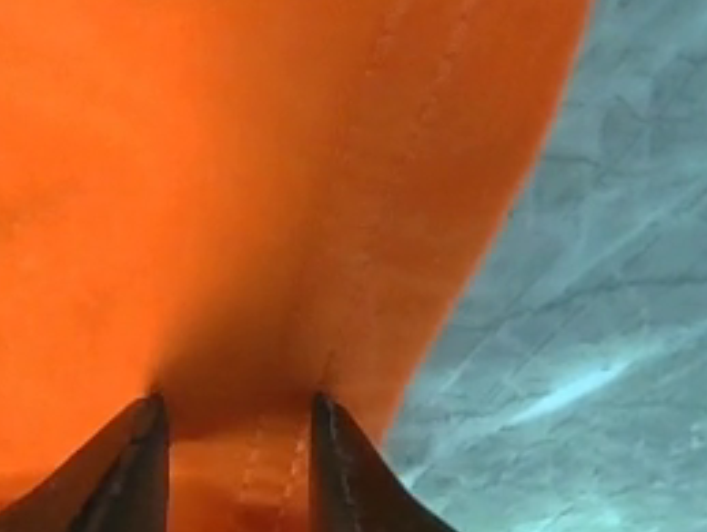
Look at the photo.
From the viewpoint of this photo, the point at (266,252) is 5.2 inches away.
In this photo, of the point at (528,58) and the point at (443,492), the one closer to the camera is the point at (528,58).
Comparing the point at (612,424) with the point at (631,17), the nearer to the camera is the point at (631,17).
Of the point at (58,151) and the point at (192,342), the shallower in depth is the point at (58,151).
